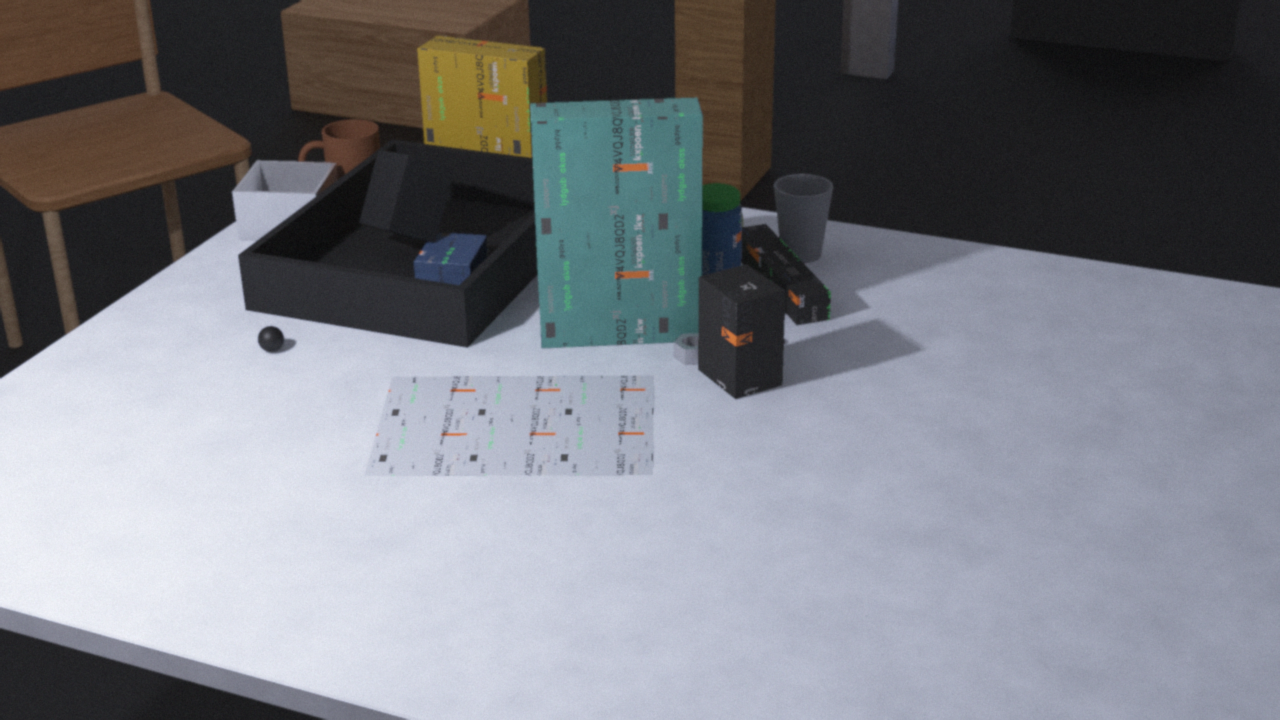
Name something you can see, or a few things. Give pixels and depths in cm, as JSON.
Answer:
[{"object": "cup", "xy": [803, 213], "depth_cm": 215.6}]

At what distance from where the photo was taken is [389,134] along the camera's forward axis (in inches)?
181.19

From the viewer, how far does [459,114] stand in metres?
2.377

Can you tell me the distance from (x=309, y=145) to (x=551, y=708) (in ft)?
3.765

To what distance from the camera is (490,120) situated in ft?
7.751

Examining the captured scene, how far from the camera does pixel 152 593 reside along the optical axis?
1590mm

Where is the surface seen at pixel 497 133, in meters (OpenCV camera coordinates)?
(-0.197, -0.313, 2.368)

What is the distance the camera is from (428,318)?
2.007 m

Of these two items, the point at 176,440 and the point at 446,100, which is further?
the point at 446,100

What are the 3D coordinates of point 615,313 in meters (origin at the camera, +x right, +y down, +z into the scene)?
(-0.028, -0.054, 1.987)

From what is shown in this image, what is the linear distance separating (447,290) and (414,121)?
274.3cm

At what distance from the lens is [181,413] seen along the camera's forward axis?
1881 mm

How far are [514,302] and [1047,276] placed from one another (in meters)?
0.669

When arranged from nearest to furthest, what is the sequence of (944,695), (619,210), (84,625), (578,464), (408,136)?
1. (944,695)
2. (84,625)
3. (578,464)
4. (619,210)
5. (408,136)

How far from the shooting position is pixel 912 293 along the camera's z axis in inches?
83.41

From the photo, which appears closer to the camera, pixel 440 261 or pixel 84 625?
pixel 84 625

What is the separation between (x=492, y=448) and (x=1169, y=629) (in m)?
0.703

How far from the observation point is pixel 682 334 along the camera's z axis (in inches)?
78.20
